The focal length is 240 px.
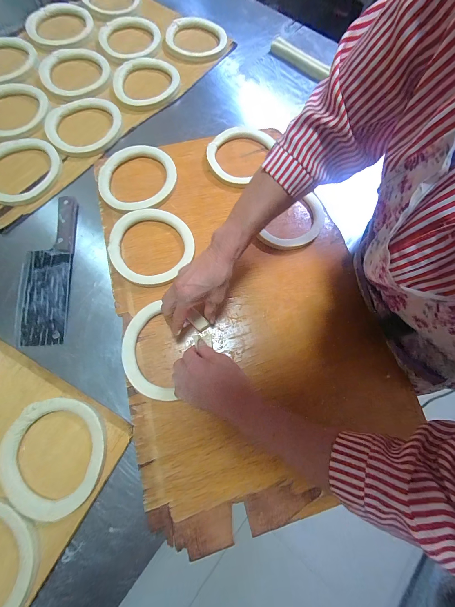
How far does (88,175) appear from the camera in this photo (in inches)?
20.56

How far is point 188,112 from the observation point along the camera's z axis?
1.877 feet

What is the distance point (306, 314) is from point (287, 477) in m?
0.258

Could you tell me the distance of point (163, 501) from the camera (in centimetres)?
34.7

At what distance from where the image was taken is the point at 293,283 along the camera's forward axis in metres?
0.457

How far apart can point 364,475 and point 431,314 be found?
156mm

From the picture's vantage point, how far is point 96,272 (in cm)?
46.3

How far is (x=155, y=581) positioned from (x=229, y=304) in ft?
1.617

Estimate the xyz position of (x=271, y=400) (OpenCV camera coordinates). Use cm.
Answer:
(7.3, 15.9, 39.9)

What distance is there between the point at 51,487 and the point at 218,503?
0.238 meters

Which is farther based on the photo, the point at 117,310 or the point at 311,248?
the point at 311,248

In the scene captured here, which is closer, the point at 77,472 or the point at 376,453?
the point at 376,453

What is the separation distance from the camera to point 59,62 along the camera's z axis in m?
0.602

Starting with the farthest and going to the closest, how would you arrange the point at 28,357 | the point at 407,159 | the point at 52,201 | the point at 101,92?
the point at 101,92
the point at 52,201
the point at 28,357
the point at 407,159

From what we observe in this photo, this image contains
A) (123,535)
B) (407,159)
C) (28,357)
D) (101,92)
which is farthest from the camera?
(101,92)

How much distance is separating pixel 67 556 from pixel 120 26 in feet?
3.699

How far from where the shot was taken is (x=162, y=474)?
359mm

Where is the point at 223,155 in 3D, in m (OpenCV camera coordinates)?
(-0.009, -0.328, 0.540)

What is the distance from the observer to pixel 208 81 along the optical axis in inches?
24.10

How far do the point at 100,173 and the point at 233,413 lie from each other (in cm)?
54.4

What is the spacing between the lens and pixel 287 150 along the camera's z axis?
293mm

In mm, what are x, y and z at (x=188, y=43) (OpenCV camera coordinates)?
(-107, -714, 670)

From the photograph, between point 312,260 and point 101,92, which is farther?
point 101,92
